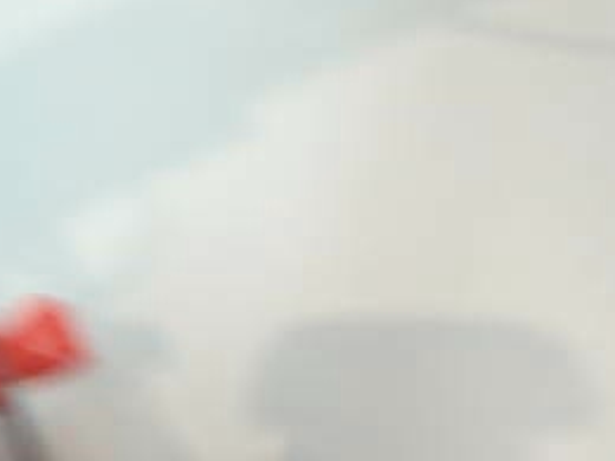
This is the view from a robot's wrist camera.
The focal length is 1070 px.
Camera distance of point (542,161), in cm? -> About 32.9 cm from the camera.
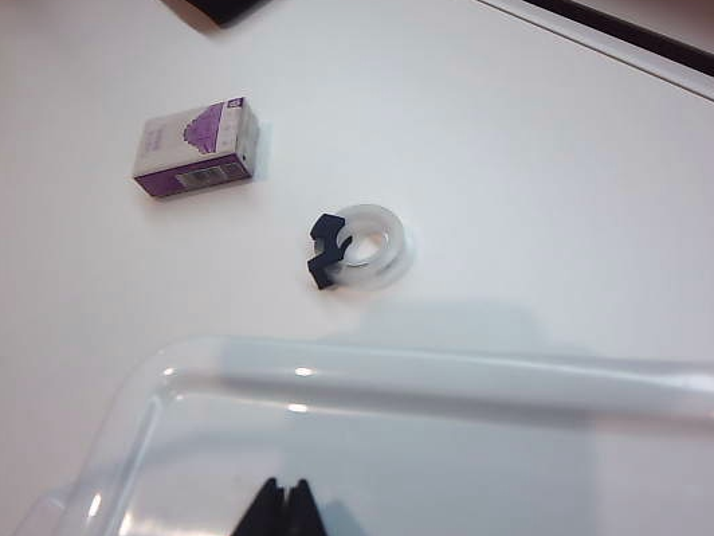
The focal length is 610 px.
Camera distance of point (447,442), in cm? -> About 26.1 cm from the camera.
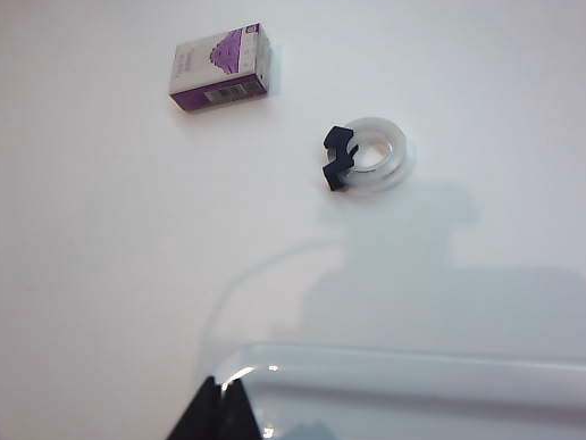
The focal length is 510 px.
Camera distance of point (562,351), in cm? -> About 24.5 cm from the camera.
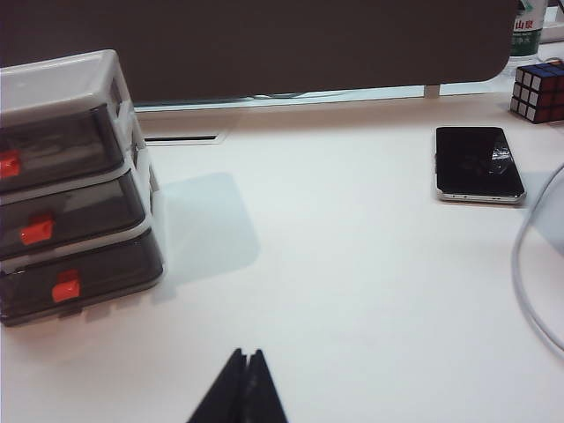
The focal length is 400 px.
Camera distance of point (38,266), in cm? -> About 28.8 cm from the camera.
